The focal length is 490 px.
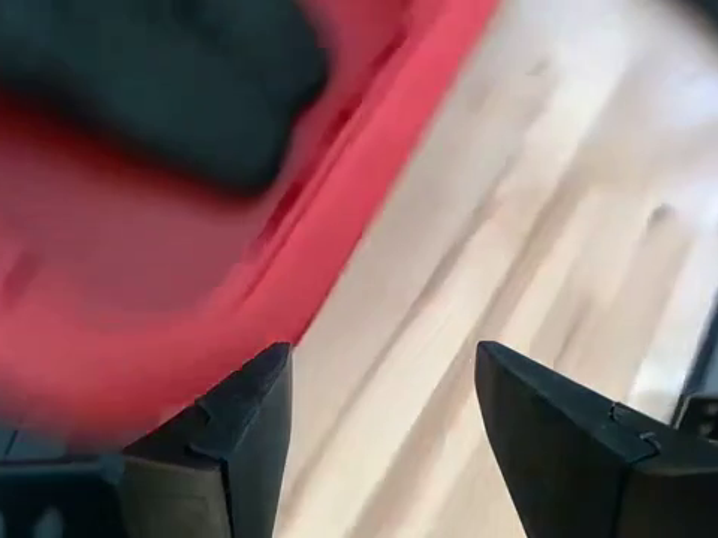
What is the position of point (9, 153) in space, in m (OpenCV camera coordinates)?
(-0.200, -0.067, 0.269)

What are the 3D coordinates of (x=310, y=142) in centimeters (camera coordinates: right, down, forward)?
(-3.5, -8.9, 34.3)

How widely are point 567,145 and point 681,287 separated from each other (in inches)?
6.47

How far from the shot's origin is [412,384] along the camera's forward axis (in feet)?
1.108

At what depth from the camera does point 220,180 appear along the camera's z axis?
306mm

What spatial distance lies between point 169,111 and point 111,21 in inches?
2.16

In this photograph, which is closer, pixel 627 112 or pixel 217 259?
pixel 217 259

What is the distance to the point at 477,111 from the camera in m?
0.419

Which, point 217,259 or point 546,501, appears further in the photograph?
point 217,259

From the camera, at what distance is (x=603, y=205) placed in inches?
17.22

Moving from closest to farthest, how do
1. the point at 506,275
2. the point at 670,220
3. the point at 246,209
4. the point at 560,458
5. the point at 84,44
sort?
1. the point at 560,458
2. the point at 84,44
3. the point at 246,209
4. the point at 506,275
5. the point at 670,220

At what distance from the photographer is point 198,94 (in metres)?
0.292

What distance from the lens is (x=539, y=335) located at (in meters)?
0.382

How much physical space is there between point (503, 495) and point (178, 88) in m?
0.342

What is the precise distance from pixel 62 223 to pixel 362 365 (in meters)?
0.205

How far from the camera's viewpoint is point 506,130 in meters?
0.424

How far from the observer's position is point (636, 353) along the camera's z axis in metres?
0.409

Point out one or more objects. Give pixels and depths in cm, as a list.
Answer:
- dark slide [144,75]: 27.4 cm
